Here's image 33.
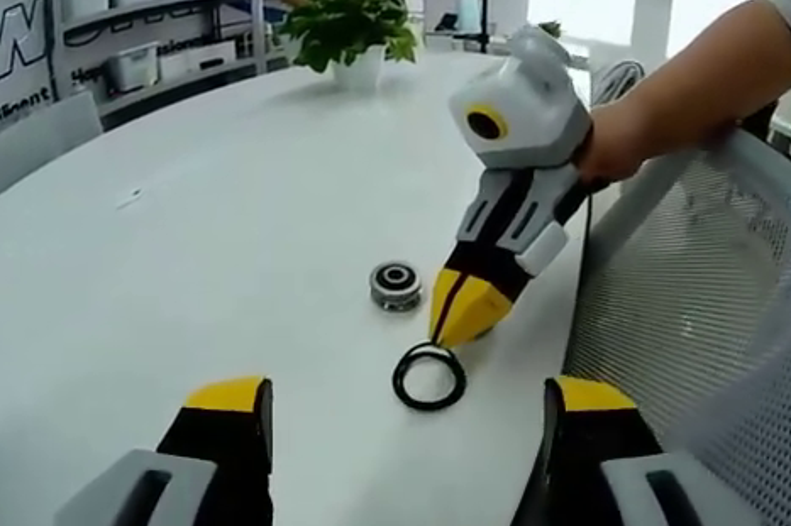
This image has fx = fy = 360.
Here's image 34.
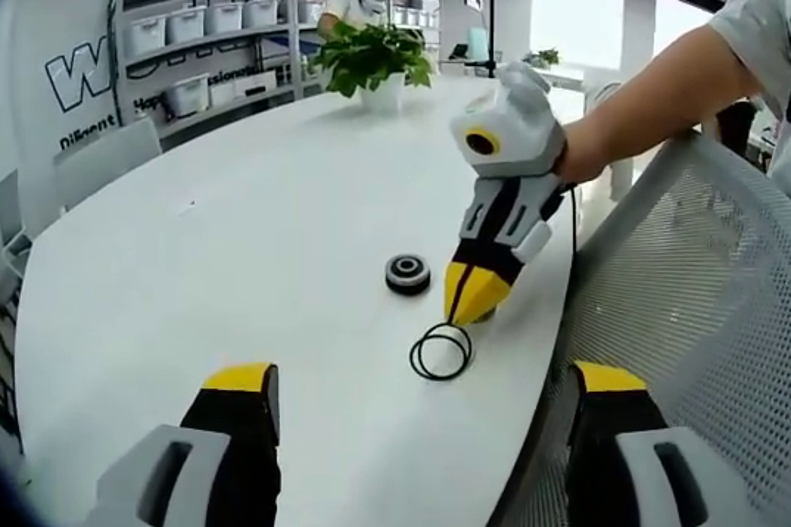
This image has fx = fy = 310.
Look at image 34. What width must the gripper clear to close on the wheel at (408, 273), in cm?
That'd be about 4.1 cm.
